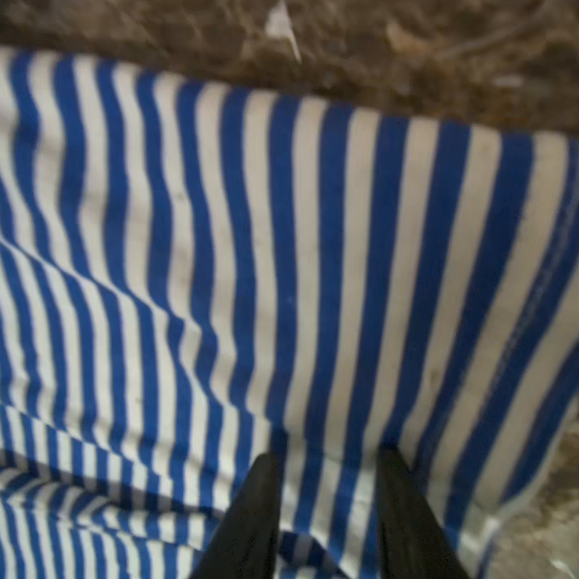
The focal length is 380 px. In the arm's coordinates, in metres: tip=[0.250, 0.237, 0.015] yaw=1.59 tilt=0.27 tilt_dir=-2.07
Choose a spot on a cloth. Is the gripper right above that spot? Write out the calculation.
Cloth: pixel (121, 275)
Where the gripper would land: (330, 466)
Gap right in the image ≈ -0.052 m
Gap up in the image ≈ 0.044 m
Image right, in the arm's axes = (cos(yaw), sin(yaw)) = (cos(1.59), sin(1.59)) = (-0.019, 1.000)
Image up, in the arm's axes = (-sin(yaw), cos(yaw)) = (-1.000, -0.019)
Move = gap right × image right + gap up × image up = -0.052 × (-0.019, 1.000) + 0.044 × (-1.000, -0.019) = (-0.043, -0.053) m
Target = tip + move = (0.250, 0.237) + (-0.043, -0.053) = (0.207, 0.184) m
Length of the move = √((-0.043)² + (-0.053)²) = 0.068 m
Lined up (within 0.02 m)? 0.068 ≥ 0.02, so no
